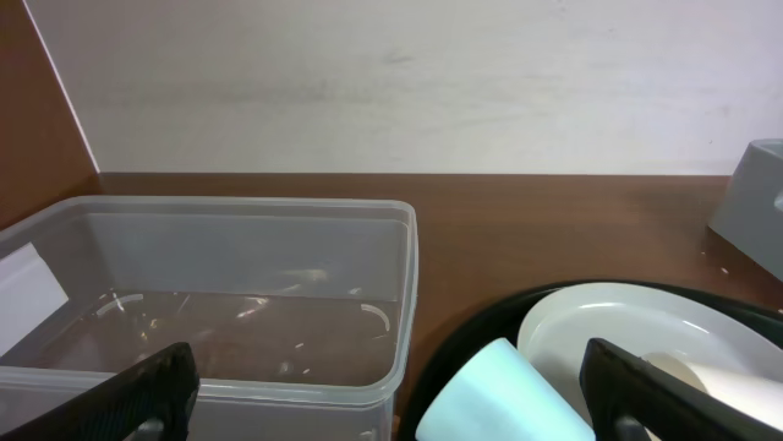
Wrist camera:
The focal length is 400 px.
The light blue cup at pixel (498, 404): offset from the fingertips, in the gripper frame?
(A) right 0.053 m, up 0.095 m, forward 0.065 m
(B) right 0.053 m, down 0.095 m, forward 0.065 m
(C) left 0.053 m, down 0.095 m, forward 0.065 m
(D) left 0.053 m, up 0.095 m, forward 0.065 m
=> B
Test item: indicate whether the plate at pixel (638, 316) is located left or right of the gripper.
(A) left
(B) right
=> B
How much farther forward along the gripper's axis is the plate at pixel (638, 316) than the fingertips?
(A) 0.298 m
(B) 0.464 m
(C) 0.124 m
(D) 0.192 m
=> D
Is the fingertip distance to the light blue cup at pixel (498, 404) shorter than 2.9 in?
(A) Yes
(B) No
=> B
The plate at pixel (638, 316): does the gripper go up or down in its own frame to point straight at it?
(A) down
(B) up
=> A
